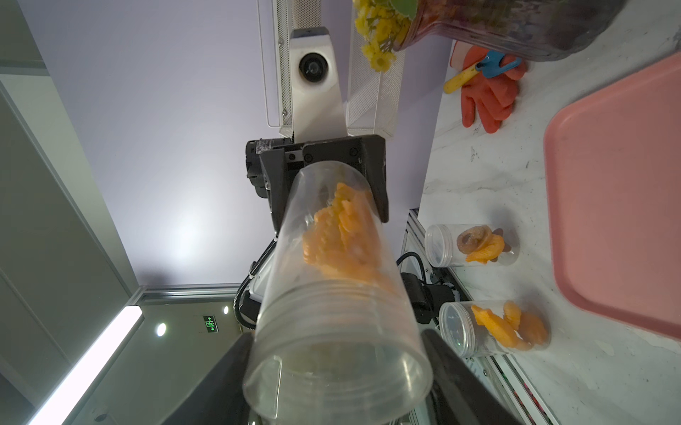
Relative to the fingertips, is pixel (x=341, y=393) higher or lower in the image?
Lower
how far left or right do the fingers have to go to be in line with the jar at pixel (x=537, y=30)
217 mm right
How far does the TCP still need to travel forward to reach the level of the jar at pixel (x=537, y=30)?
Roughly 251 mm
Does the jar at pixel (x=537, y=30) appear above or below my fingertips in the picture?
Above
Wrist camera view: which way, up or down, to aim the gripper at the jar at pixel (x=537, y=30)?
Up
